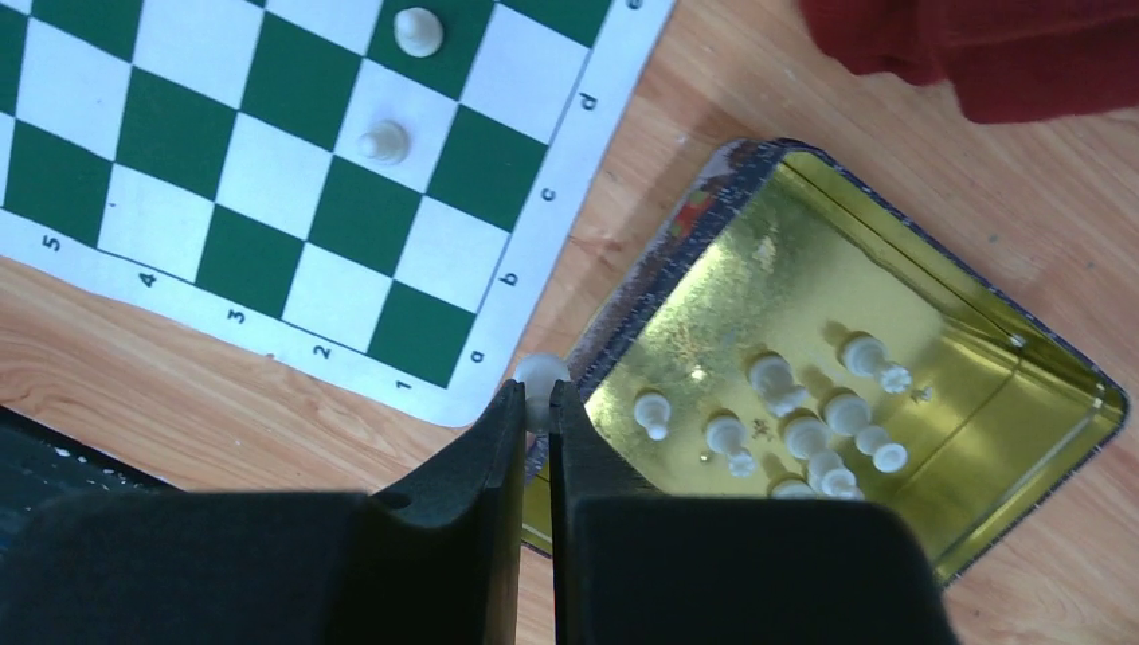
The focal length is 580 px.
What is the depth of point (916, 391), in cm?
25.5
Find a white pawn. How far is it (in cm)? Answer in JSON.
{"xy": [725, 433], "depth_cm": 25.1}
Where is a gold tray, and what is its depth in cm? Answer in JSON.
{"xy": [785, 265], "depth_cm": 23.4}
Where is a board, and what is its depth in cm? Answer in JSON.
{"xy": [195, 195], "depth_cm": 22.3}
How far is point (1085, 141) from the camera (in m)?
0.23
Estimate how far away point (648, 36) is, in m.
0.21
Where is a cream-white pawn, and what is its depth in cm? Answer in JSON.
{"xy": [425, 47], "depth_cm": 20.2}
